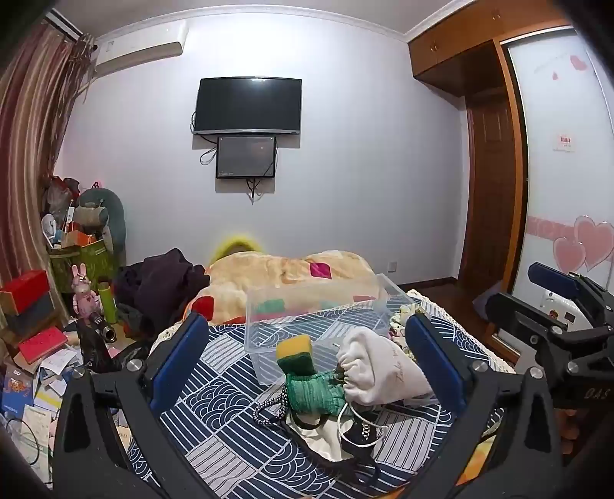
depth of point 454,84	152 cm
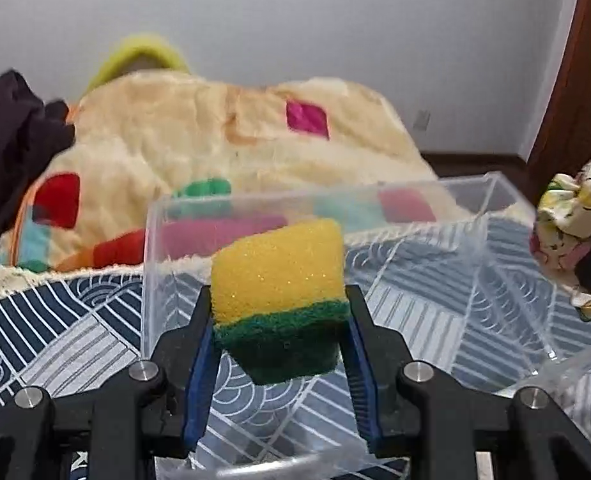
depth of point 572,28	154 cm
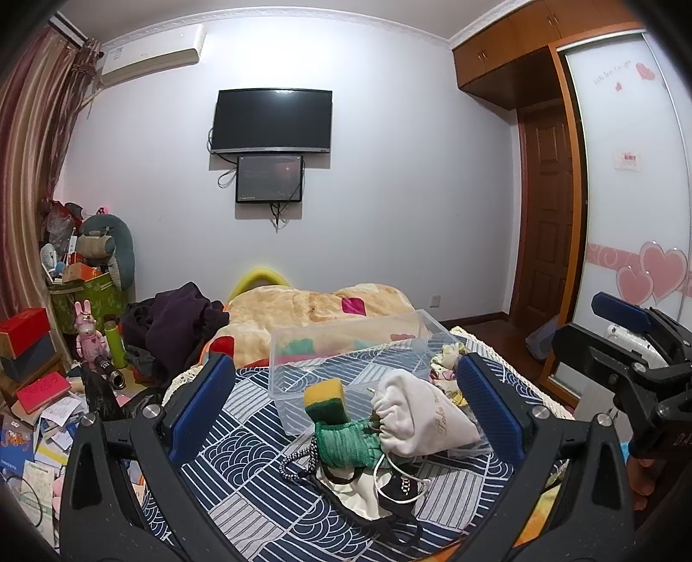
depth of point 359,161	161 cm
